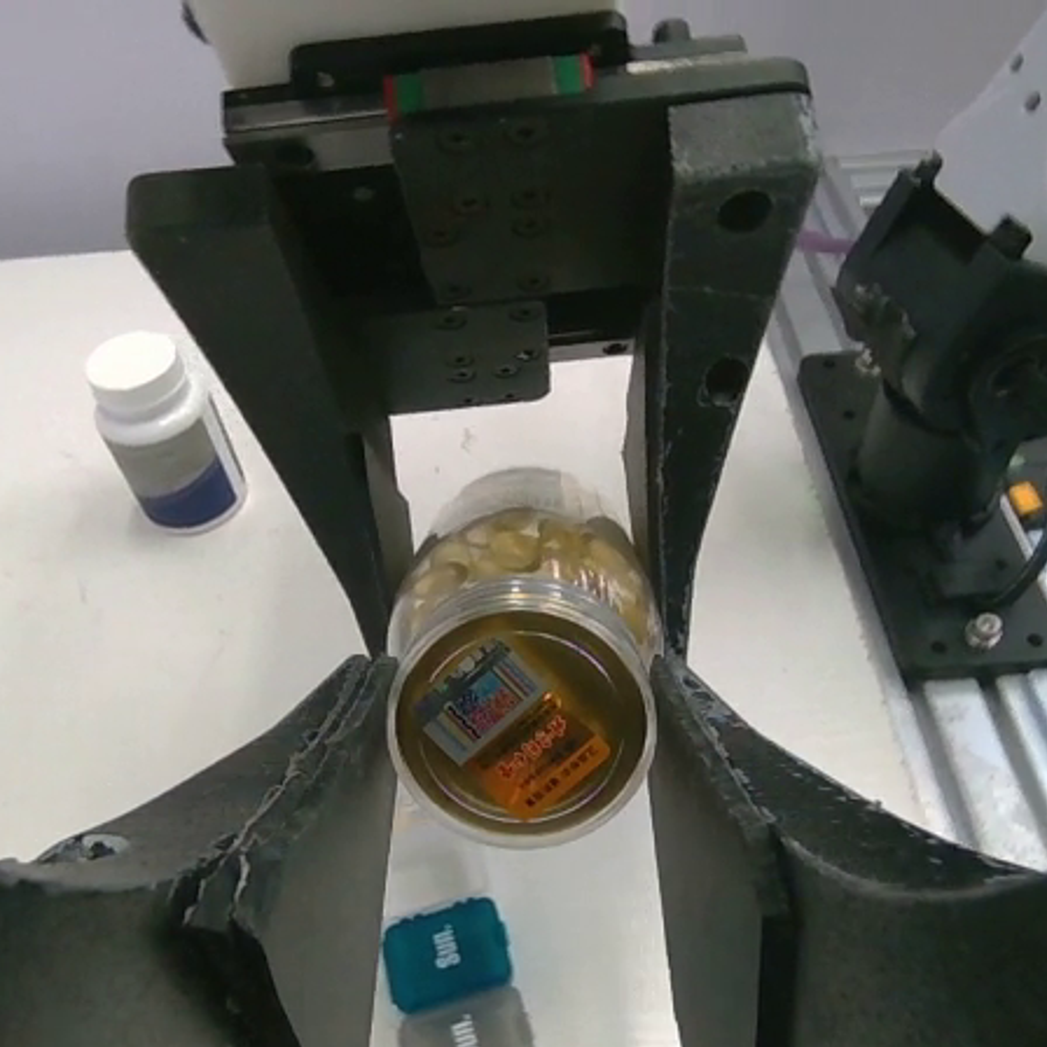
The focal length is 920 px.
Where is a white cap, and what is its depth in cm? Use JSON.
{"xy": [136, 372], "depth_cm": 37.9}
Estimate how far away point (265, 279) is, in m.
0.137
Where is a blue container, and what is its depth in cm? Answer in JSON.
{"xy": [442, 957], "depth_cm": 29.1}
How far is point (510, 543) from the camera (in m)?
0.164
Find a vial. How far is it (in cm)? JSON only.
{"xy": [157, 419], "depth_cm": 38.8}
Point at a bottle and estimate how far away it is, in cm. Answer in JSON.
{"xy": [527, 636], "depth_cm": 13.2}
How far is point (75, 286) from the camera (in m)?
0.569
